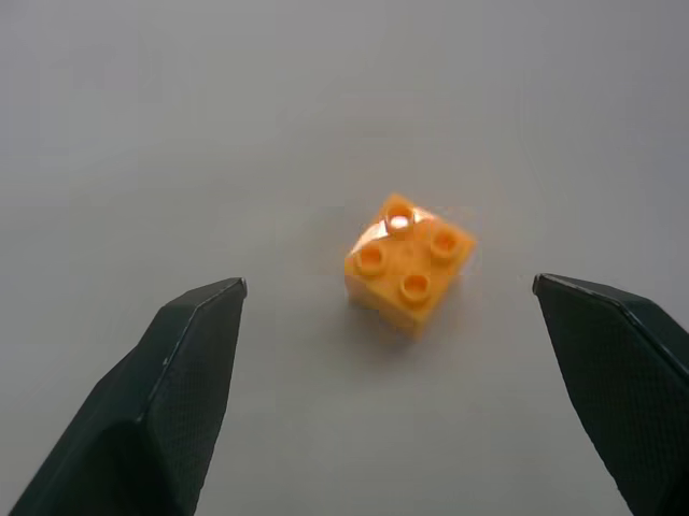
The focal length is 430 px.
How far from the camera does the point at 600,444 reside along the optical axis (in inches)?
2.99

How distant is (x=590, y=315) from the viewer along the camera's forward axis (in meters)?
0.079

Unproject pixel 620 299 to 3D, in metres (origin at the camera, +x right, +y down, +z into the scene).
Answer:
(0.048, 0.007, 0.073)

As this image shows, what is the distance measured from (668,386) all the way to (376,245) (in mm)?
95

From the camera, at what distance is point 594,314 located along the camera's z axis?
7.8cm

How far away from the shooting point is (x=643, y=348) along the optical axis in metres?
0.065

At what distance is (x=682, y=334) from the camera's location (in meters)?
0.065

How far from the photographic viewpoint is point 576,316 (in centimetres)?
8.4

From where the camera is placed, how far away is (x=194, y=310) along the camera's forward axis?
0.072 meters

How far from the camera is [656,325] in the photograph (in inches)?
2.63

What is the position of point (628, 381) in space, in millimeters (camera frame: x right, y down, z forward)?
(46, 20, 69)

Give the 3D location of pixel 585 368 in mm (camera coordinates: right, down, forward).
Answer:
(46, 21, 81)

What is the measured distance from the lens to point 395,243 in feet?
0.485

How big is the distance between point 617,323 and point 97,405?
82 millimetres
